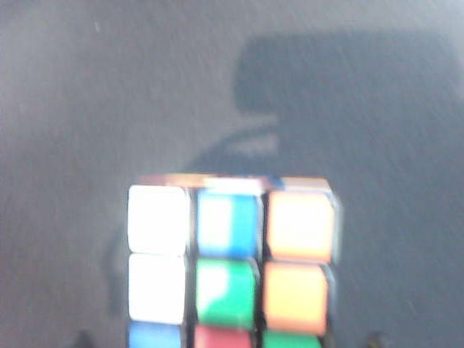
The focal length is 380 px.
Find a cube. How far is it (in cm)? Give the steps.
Position in the image: (157, 276)
Endpoints: (155, 322), (157, 255)
Apparent size = √((157 − 155)² + (322 − 255)²) = 67 px
Real size ≈ 1.9 cm
Distance = focal length × real size ÷ apparent size = 380 × 1.9 ÷ 67 = 10.8 cm
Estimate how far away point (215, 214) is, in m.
0.101
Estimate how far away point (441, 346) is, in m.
0.155
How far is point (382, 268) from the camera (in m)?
0.154
